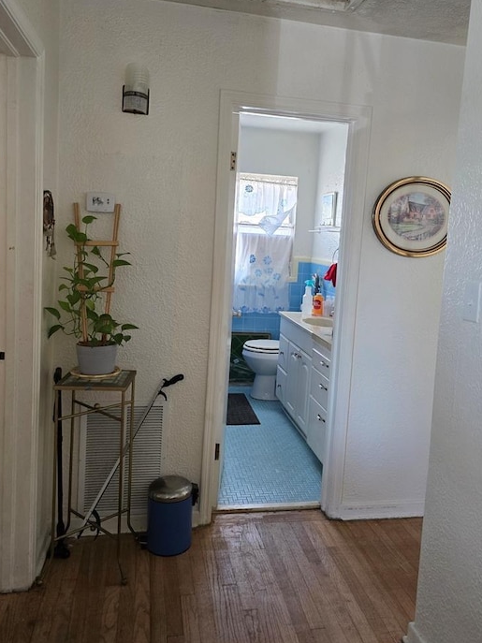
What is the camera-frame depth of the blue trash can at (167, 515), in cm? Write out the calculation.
Edges: (172, 474), (168, 556)
Actual span across the view: about 36.0 cm
Span in the image = sqrt((172 - 168)^2 + (556 - 474)^2) = 82 px
Focal length: about 480 px
Depth = focal length * actual span / span in the image = 480 * 36.0 / 82 = 210.7 cm
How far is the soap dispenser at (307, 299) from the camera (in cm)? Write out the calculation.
Edges: (308, 280), (305, 318)
Actual span across the view: about 35.4 cm
Span in the image = sqrt((308 - 305)^2 + (318 - 280)^2) = 38 px
Depth = focal length * actual span / span in the image = 480 * 35.4 / 38 = 447.2 cm
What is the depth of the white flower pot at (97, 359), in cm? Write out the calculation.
Edges: (76, 354), (117, 354)
Actual span across the view: about 16.8 cm
Span in the image = 117 - 76 = 41 px
Depth = focal length * actual span / span in the image = 480 * 16.8 / 41 = 196.7 cm
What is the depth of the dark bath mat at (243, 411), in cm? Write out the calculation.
Edges: (226, 421), (259, 421)
Actual span across the view: about 27.5 cm
Span in the image = 259 - 226 = 33 px
Depth = focal length * actual span / span in the image = 480 * 27.5 / 33 = 400.0 cm
